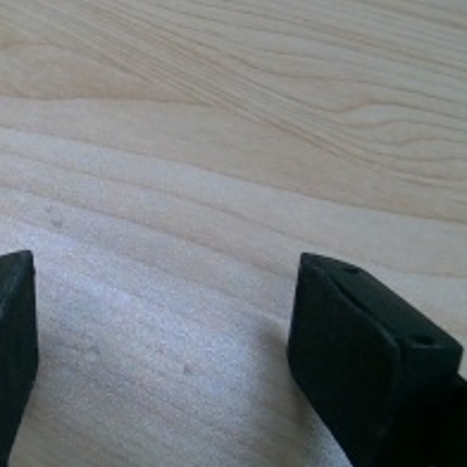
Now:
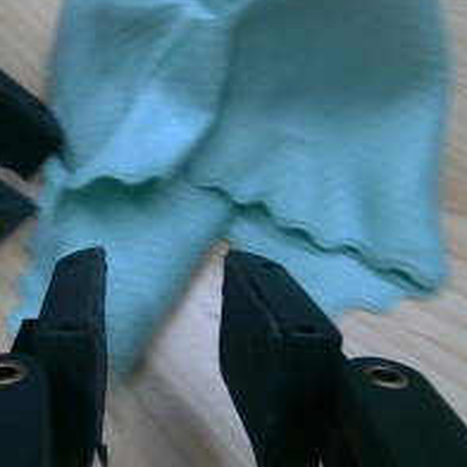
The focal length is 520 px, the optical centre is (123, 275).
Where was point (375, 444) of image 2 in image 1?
on the gripper
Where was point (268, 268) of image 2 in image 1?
on the gripper
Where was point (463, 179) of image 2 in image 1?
out of view
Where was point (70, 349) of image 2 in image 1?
on the gripper
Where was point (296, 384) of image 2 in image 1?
on the gripper
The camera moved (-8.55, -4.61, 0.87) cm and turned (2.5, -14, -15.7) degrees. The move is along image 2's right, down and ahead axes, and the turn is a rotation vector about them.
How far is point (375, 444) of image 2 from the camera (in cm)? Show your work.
In image 1: it moves with the camera, so can't triangulate
Depth ≈ 5.9 cm
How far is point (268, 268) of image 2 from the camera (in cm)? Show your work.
In image 1: it moves with the camera, so can't triangulate
Depth ≈ 9.0 cm
